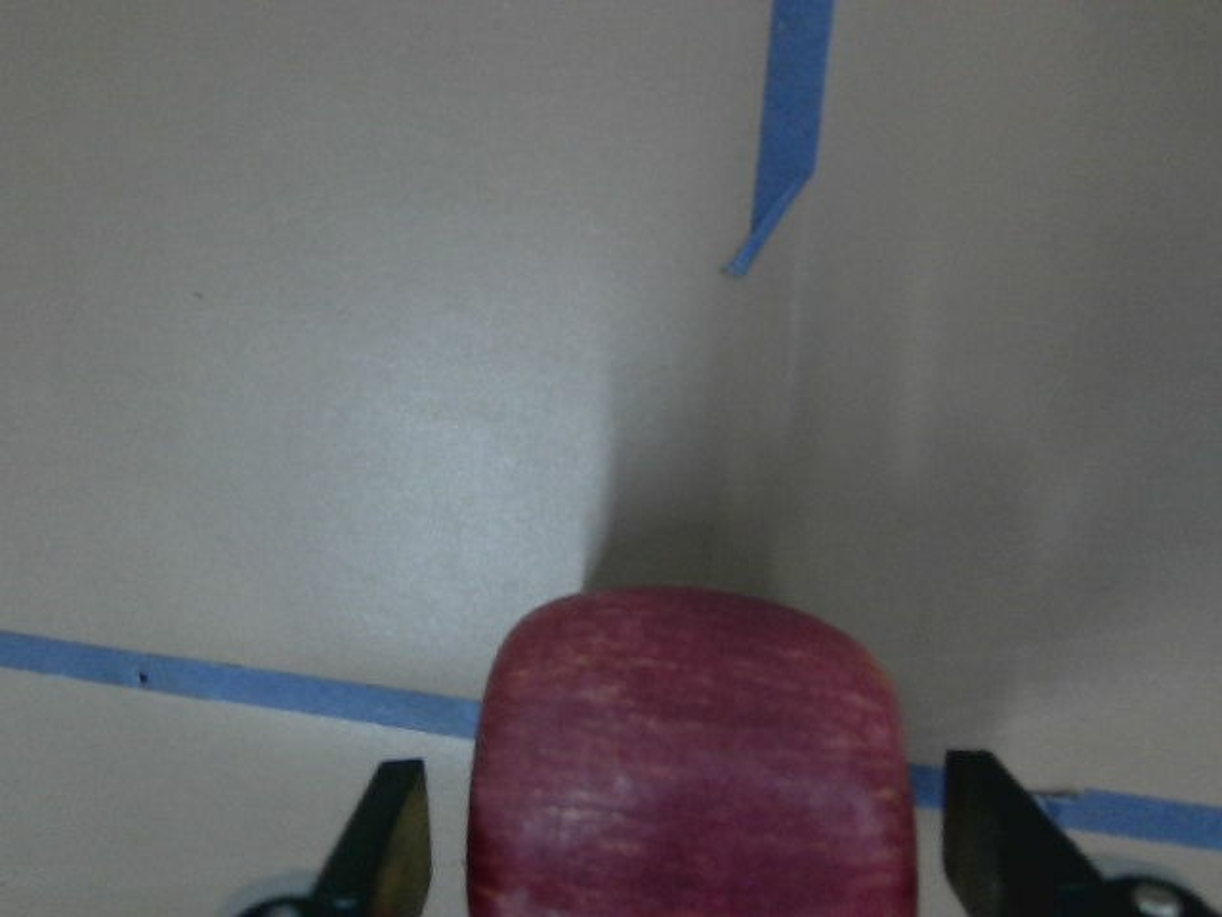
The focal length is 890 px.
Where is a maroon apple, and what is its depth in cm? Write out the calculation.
Position in the image: (690, 749)
Edge pixels: (476, 752), (902, 752)
Size in the image = 902 − 476 = 426 px
Actual size ≈ 6.0 cm
Distance from the camera = focal length × actual size / size in the image = 890 × 6.0 / 426 = 12.5 cm
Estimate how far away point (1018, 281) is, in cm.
15.2
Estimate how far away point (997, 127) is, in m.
0.15
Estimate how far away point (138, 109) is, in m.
0.17
